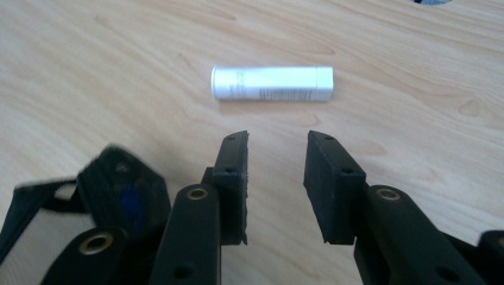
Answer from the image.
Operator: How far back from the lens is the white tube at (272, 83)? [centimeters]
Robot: 18.8 centimeters
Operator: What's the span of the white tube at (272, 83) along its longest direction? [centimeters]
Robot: 8.8 centimeters
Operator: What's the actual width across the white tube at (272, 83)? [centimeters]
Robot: 2.4 centimeters
